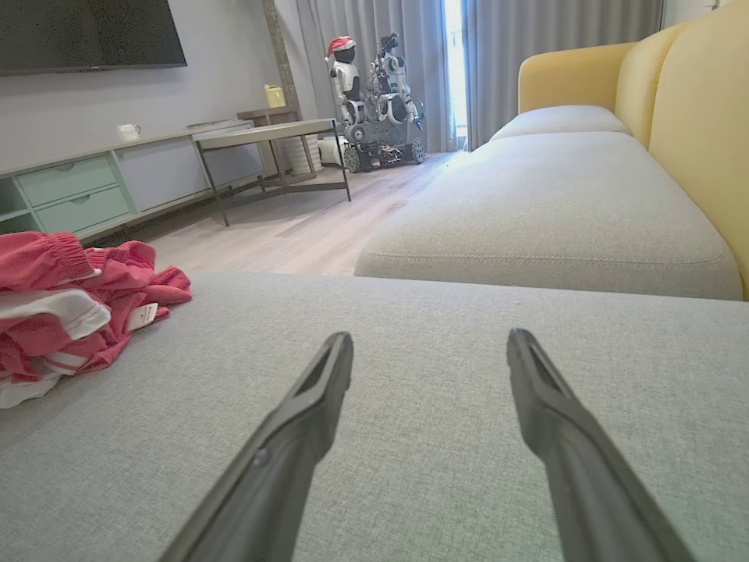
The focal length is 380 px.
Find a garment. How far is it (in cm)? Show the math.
Pixel: (26, 318)
Edges: (20, 233), (68, 374)
Size in the image = sqrt((68 - 20)**2 + (374 - 233)**2) = 149 px
Real size ~ 11.8 cm
Depth = focal length * real size / size in the image = 380 * 11.8 / 149 = 30.1 cm
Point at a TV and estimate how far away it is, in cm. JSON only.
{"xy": [58, 24], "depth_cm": 173.7}
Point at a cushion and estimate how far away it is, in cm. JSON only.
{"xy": [560, 213], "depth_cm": 59.1}
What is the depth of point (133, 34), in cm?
208.2
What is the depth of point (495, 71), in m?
3.269
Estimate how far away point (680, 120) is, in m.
0.892
